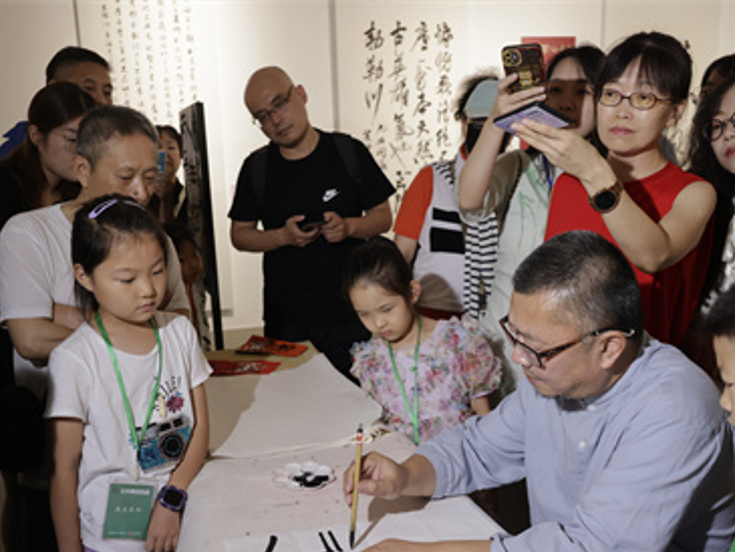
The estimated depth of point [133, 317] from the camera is 159.8 cm.
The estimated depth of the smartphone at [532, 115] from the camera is 170.2 cm.
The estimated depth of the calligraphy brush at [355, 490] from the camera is 138.1 cm.
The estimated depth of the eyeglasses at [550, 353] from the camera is 127.8 cm.
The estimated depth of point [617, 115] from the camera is 168.6 cm.
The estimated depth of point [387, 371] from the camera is 199.4 cm.
